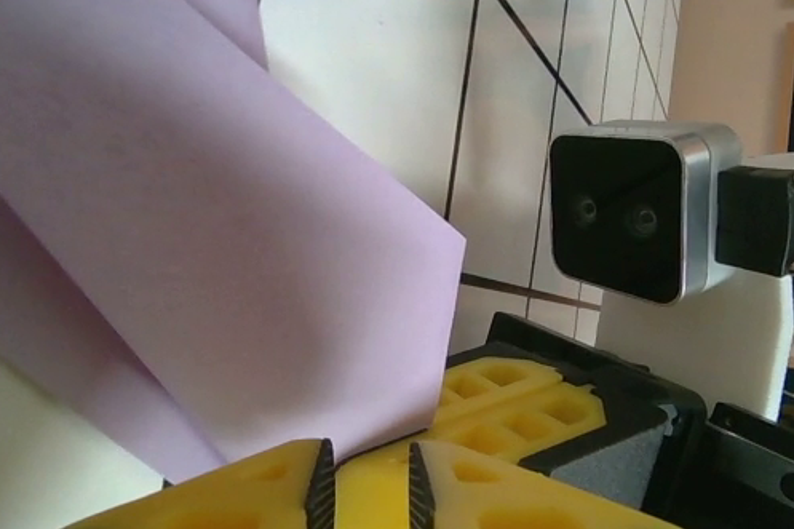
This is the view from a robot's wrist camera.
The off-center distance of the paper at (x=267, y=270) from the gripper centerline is 1.8 cm left.
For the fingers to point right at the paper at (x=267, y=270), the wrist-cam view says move up.
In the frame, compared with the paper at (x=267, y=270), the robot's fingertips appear lower.
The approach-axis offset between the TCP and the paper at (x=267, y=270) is 2.5 cm.
